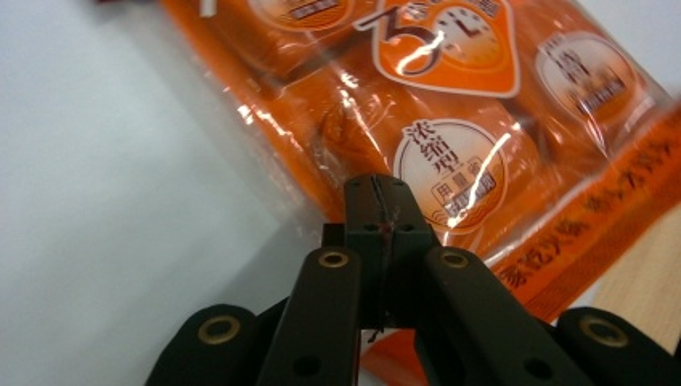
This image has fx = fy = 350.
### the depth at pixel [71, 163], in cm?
I'd estimate 11.2 centimetres.

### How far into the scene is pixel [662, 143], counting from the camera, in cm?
Its depth is about 13.2 centimetres.

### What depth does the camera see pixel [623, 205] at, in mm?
Its depth is about 121 millimetres.

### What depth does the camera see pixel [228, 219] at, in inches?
Estimated at 4.5 inches.

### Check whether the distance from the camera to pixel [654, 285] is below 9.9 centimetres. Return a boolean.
False

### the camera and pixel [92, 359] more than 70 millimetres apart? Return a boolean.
True

